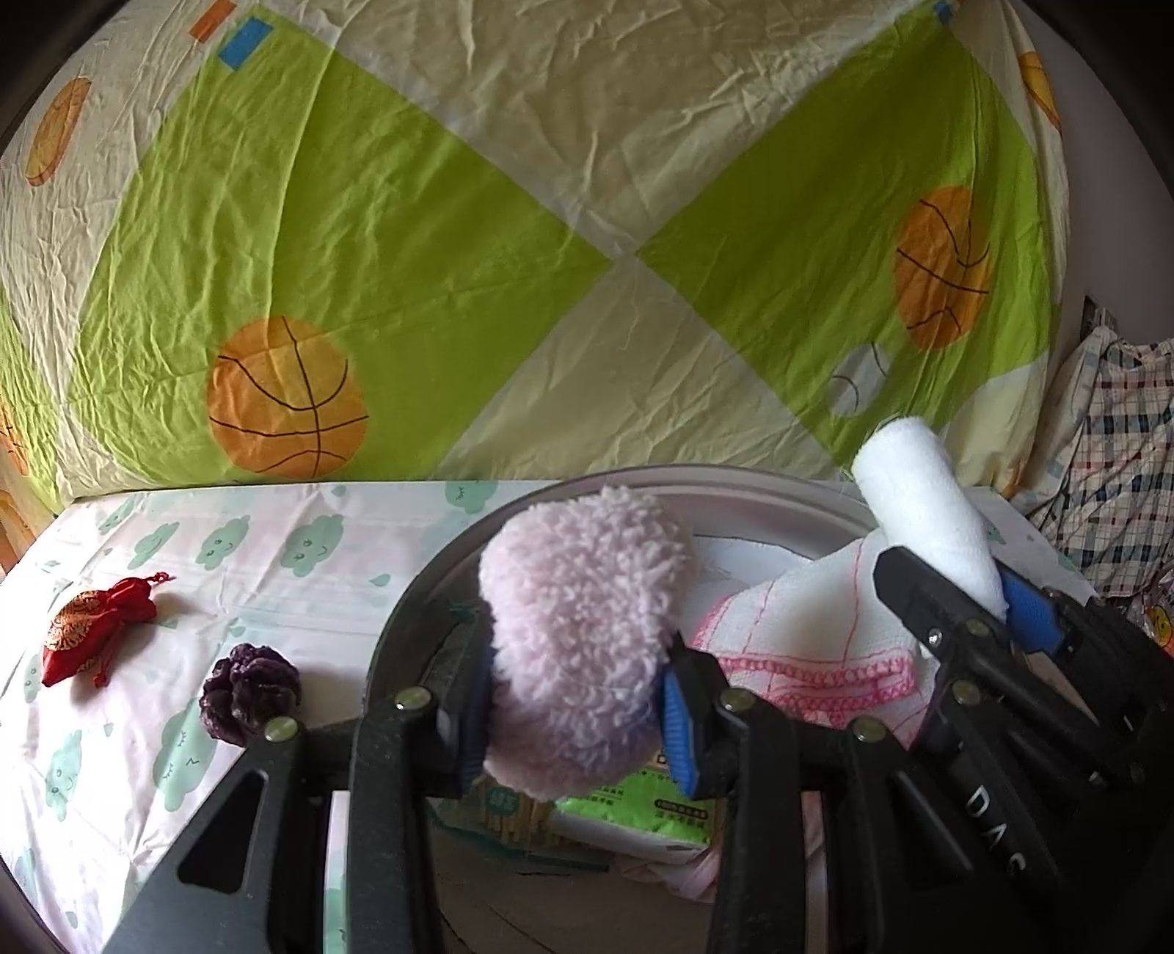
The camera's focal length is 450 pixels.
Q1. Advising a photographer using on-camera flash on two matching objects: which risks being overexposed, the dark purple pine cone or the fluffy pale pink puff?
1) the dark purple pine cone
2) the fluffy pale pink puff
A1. 2

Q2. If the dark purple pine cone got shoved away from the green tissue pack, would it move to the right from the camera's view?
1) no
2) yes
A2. 1

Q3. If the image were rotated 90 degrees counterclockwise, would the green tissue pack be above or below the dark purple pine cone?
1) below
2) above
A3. 2

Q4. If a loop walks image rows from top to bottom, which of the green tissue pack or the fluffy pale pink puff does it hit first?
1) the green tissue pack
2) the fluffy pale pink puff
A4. 2

